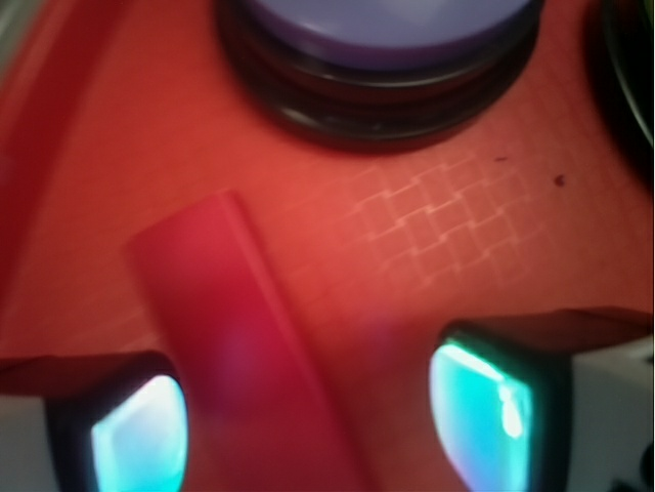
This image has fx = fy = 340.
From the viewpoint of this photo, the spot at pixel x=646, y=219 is 8.6 centimeters away.
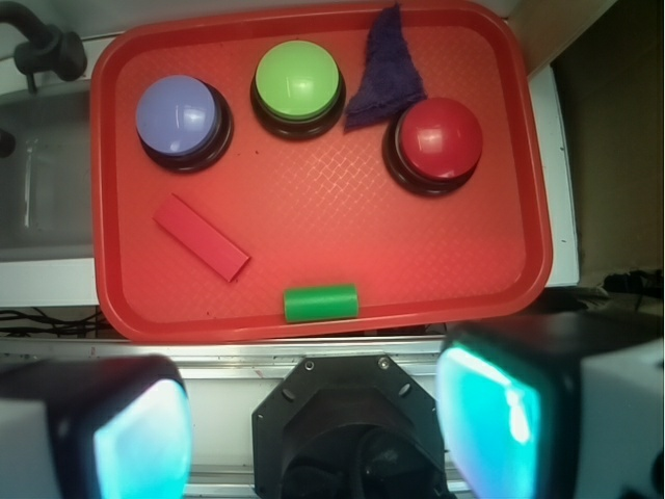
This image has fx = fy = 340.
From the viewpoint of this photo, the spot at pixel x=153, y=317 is 29.9 centimeters away.
